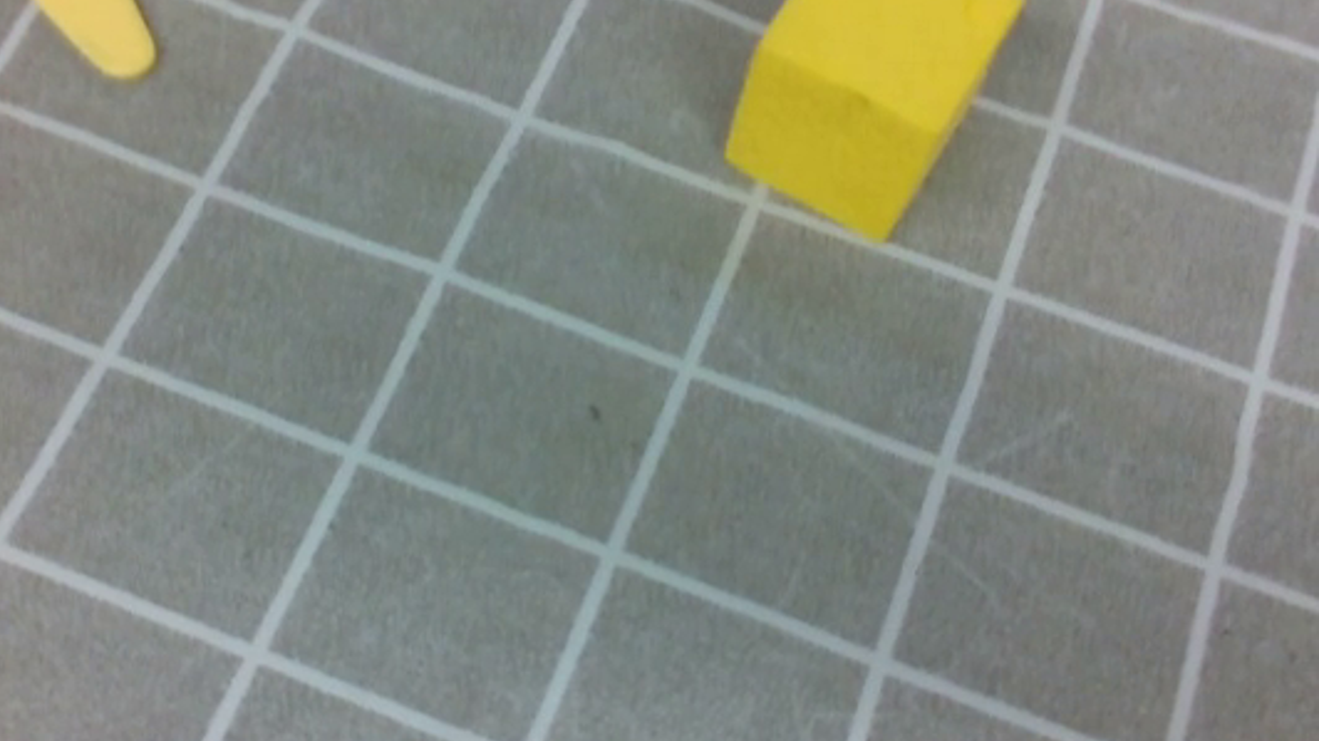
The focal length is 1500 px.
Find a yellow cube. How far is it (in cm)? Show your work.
Pixel: (869, 65)
Edge pixels: (773, 24), (958, 123)
Size in pixels = √((958 - 773)² + (123 - 24)²) = 210 px
Real size ≈ 3.6 cm
Distance = focal length · real size / size in pixels = 1500 · 3.6 / 210 = 25.7 cm
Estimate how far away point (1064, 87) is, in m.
0.30
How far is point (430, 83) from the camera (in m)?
0.29
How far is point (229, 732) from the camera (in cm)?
24.3
